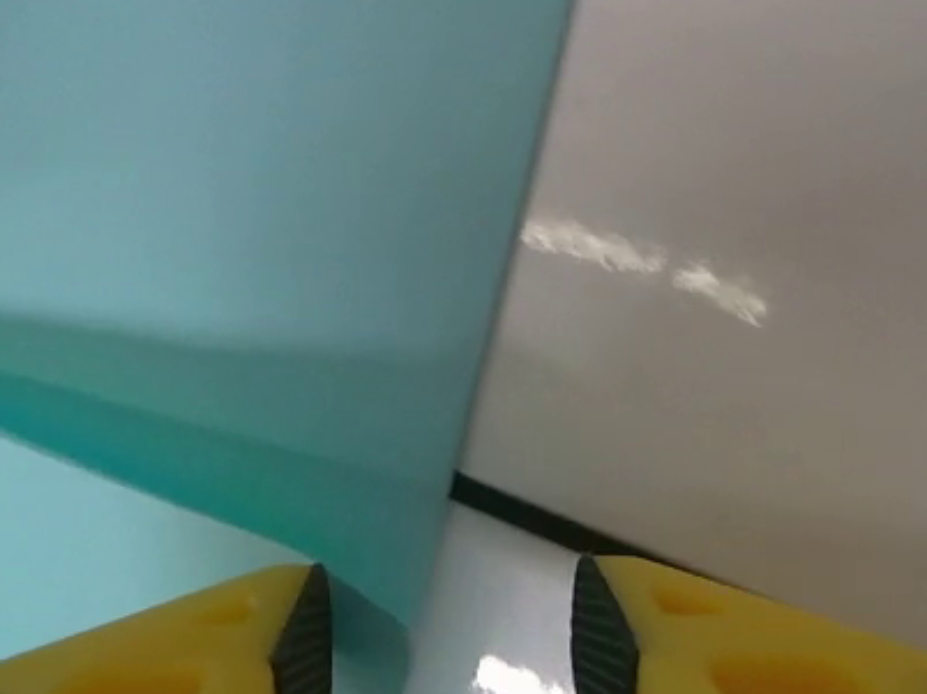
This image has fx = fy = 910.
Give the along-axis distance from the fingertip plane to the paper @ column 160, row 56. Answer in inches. Approx. 2.6 inches.
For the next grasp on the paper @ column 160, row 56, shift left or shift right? Left.
